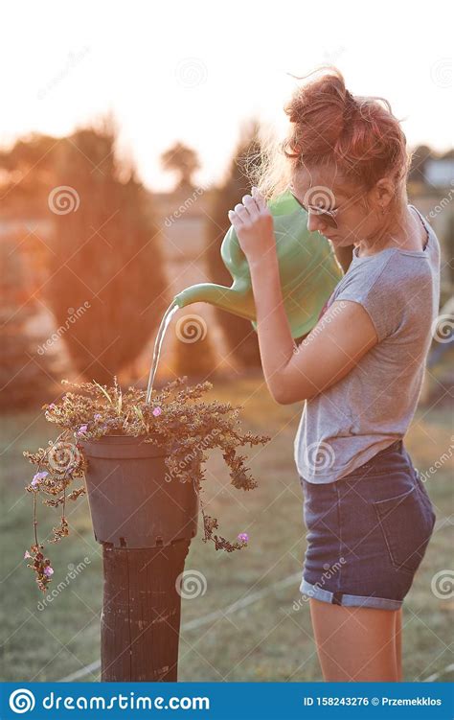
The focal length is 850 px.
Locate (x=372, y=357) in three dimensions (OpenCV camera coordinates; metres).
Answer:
(0.26, -0.01, 1.54)

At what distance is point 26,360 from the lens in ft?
24.3

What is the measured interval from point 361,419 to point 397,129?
1.72ft

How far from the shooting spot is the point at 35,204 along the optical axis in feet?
31.6

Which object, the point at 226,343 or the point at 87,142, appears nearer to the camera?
the point at 87,142

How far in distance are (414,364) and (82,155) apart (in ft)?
20.7

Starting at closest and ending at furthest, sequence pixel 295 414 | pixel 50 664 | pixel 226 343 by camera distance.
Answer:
pixel 50 664 < pixel 295 414 < pixel 226 343

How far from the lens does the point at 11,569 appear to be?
384 centimetres

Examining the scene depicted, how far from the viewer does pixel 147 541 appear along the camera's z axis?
5.23ft

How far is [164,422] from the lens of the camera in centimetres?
157

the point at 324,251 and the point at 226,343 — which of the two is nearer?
the point at 324,251

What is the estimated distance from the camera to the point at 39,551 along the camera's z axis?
5.51ft

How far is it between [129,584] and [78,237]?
6.16 meters

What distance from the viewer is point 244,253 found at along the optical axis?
1.67m

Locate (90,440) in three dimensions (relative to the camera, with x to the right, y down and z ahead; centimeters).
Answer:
(-26, 15, 160)

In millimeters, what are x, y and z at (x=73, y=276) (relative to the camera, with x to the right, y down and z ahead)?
(-1353, -733, 7445)

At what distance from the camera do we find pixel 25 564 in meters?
3.96

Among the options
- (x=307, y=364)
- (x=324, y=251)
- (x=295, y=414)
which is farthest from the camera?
(x=295, y=414)

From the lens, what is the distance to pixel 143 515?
158 centimetres

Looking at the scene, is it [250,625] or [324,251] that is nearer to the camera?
[324,251]

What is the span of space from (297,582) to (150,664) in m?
2.13

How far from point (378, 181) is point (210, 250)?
6733 millimetres

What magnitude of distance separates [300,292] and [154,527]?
600 mm
